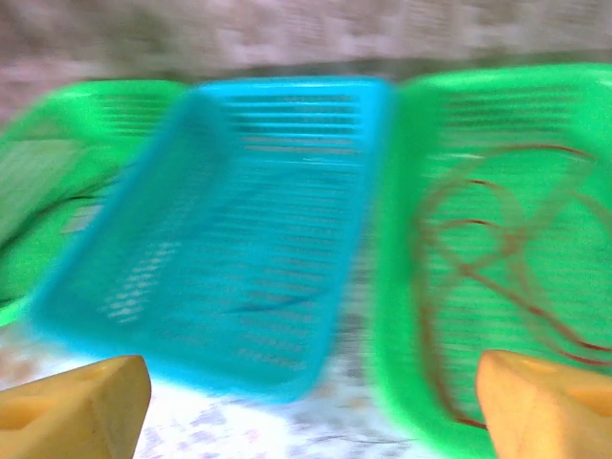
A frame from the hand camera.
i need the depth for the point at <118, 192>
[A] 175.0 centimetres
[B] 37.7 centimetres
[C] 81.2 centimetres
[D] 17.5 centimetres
B
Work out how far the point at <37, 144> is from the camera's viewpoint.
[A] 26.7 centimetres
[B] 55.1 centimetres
B
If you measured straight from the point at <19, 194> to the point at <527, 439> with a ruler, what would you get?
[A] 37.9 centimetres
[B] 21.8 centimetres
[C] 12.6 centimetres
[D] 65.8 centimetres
D
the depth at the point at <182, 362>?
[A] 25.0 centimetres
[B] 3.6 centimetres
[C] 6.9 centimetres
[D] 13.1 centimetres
A
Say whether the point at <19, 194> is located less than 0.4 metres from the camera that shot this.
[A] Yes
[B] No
B
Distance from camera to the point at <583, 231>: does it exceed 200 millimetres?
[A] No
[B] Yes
B
